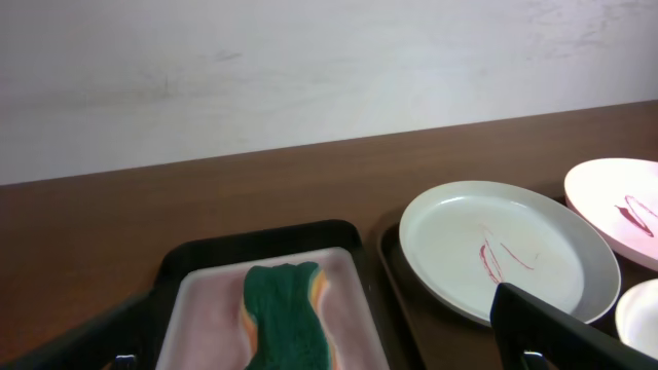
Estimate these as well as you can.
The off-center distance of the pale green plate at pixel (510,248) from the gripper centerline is 7 in right.
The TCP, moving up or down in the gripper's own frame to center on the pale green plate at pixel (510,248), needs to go 5 in down.
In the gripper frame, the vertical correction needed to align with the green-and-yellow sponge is 5 in down.
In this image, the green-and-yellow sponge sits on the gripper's left.
